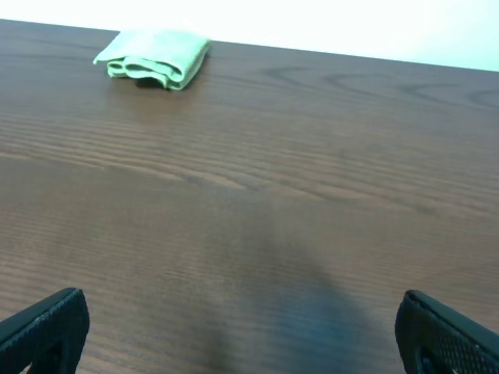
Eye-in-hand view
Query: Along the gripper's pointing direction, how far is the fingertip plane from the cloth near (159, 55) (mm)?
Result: 396 millimetres
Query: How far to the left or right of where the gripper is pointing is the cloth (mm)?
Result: 105 millimetres to the left
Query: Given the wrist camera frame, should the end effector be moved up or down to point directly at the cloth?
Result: Up
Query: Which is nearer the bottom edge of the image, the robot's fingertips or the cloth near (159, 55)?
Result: The robot's fingertips
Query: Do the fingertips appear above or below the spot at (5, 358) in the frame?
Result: Above
